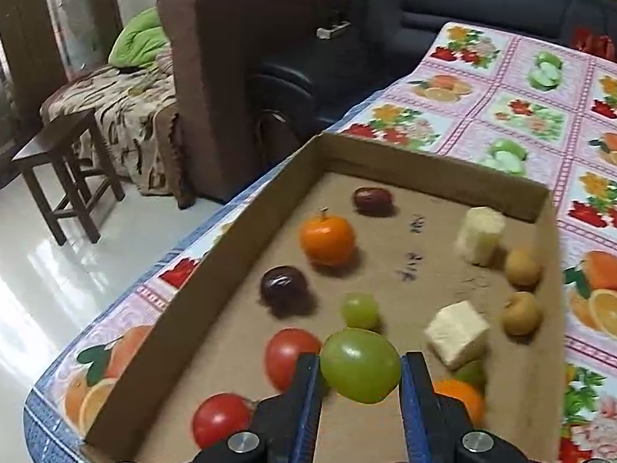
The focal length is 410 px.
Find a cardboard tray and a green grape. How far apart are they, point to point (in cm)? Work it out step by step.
Cardboard tray: pixel (205, 346), depth ≈ 23.2 cm
Green grape: pixel (359, 361), depth ≈ 11.4 cm
Difference across the image ≈ 9.7 cm
Depth difference = 23.2 - 11.4 = 11.8 cm
Total distance = sqrt(difference across the image^2 + depth difference^2) = sqrt(9.7^2 + 11.8^2) = 15.3 cm
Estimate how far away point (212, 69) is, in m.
1.179
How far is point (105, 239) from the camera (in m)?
1.509
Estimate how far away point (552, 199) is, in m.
0.292
